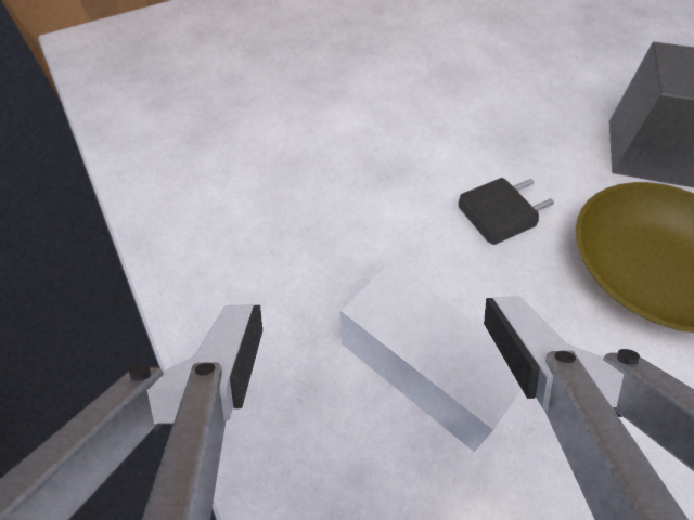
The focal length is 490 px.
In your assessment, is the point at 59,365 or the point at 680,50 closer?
the point at 680,50

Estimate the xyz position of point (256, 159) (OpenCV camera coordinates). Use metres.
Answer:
(-0.062, -0.068, 0.332)

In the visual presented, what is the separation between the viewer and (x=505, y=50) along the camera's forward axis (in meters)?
0.405

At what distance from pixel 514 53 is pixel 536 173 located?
0.455 ft

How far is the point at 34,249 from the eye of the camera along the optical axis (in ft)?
3.821

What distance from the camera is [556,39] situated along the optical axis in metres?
0.414

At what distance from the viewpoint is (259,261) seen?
0.283 meters

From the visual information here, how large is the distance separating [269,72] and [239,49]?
0.043m

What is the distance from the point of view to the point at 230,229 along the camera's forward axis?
0.297 meters

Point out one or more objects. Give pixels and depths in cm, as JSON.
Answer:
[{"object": "block", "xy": [431, 354], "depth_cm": 21.1}, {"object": "bowl", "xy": [642, 249], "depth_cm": 28.2}, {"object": "plug", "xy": [500, 209], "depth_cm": 28.8}]

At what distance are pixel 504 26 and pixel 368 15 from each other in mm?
120

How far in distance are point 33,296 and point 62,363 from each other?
0.200 m

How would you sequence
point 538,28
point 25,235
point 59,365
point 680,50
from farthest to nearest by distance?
point 25,235 > point 59,365 > point 538,28 > point 680,50

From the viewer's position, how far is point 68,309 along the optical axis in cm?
107.2

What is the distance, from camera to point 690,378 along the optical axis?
24.2 centimetres

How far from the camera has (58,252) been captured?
115.9 centimetres

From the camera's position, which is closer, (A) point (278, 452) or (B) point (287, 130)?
(A) point (278, 452)

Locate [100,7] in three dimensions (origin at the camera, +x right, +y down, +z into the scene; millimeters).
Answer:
(-217, -222, 427)
